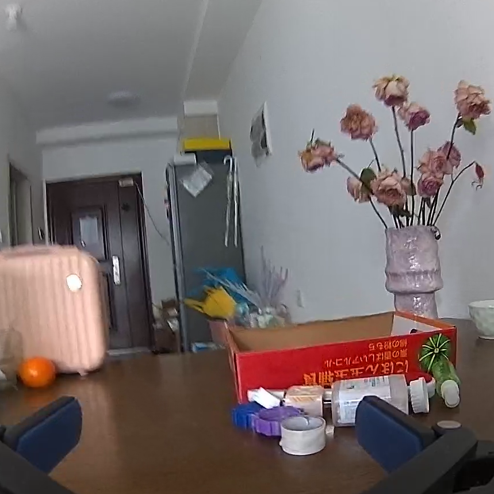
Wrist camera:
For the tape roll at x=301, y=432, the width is 0.041 m.
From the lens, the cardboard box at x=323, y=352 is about 0.540 m away.
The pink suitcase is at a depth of 0.747 m.
